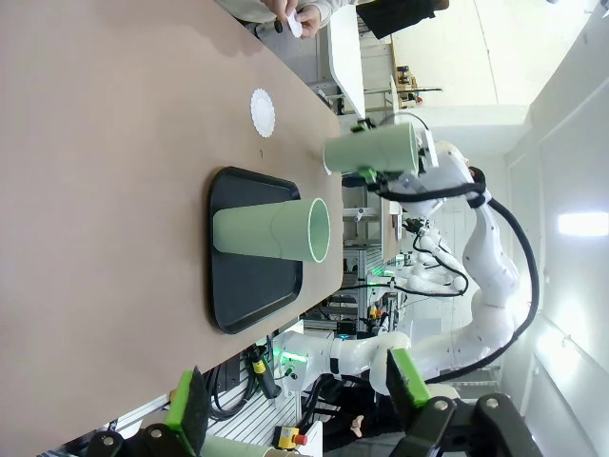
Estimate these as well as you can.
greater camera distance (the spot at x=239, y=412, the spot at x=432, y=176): the spot at x=239, y=412
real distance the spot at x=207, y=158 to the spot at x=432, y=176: 46.0 centimeters
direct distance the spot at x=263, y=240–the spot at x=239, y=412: 57.5 centimeters
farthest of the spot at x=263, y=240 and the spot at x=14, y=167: the spot at x=263, y=240
